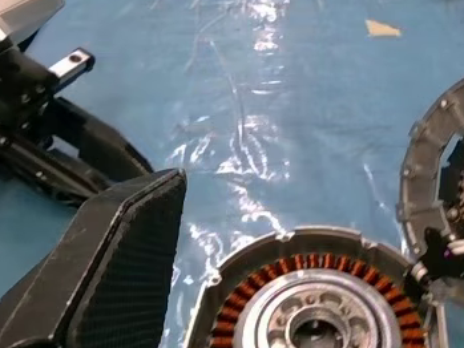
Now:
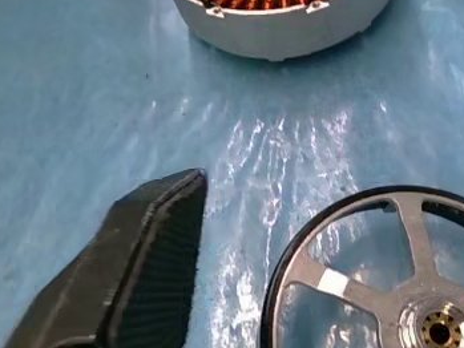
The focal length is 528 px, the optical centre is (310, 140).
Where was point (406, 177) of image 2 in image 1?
out of view
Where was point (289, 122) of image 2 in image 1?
out of view
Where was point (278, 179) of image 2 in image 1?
out of view
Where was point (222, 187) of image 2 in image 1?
out of view
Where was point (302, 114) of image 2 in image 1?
out of view
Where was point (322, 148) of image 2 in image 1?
out of view
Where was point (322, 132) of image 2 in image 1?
out of view
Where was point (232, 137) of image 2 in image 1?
out of view
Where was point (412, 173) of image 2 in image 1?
out of view
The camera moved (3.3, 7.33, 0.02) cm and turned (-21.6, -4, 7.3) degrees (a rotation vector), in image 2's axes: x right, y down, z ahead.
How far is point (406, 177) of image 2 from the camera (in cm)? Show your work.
Match in image 1: out of view, so can't triangulate
Depth ≈ 17.6 cm
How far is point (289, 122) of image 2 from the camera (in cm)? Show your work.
Match in image 1: out of view, so can't triangulate
Depth ≈ 19.4 cm
